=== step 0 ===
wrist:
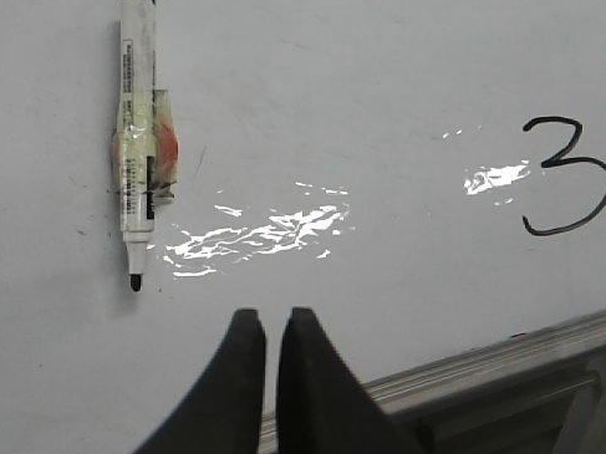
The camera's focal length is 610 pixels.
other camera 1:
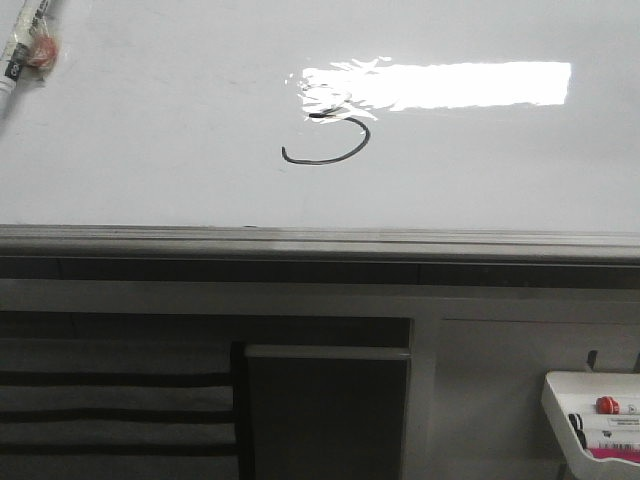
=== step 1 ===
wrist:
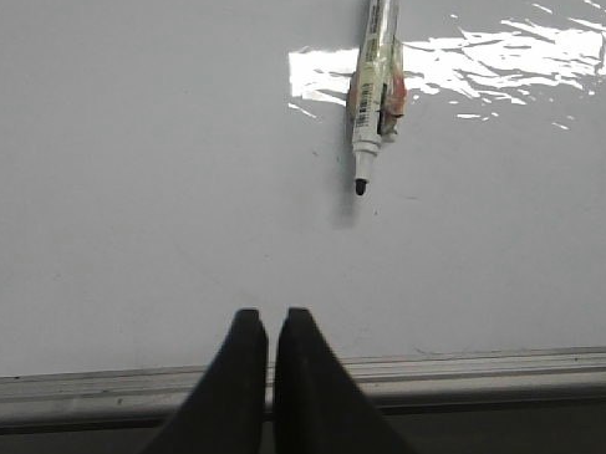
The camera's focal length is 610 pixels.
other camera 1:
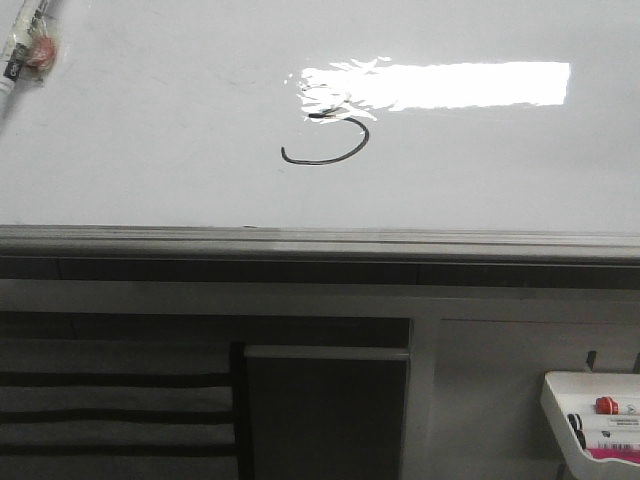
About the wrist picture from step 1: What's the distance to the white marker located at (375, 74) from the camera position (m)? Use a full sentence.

Judging by eye, the white marker located at (375, 74) is 0.307 meters from the camera.

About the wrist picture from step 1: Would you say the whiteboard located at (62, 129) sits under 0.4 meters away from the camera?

Yes.

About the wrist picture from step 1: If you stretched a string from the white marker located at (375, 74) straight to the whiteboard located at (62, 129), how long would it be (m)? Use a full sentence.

From the white marker located at (375, 74) to the whiteboard located at (62, 129) it is 0.167 meters.

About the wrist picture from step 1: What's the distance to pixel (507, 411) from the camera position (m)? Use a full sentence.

The camera sees pixel (507, 411) at a depth of 0.297 meters.

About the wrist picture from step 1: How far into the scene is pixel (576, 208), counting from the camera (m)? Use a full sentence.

Pixel (576, 208) is at a depth of 0.322 meters.

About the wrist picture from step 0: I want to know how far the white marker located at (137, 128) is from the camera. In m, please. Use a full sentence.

Relative to the camera, the white marker located at (137, 128) sits at a depth of 0.260 meters.

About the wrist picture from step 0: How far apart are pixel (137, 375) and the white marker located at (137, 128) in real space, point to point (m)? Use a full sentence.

From pixel (137, 375) to the white marker located at (137, 128) it is 0.113 meters.

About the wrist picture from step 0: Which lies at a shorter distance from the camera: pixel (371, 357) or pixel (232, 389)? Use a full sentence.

When pixel (371, 357) and pixel (232, 389) are compared by distance to the camera, the closer is pixel (232, 389).

